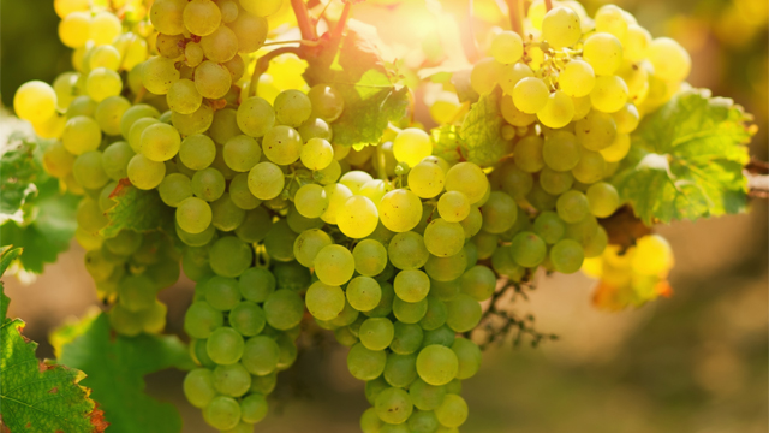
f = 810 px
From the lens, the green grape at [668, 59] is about 252mm away.
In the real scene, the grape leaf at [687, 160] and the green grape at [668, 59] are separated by 33mm, point to point.
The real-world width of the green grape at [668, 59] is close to 15mm.
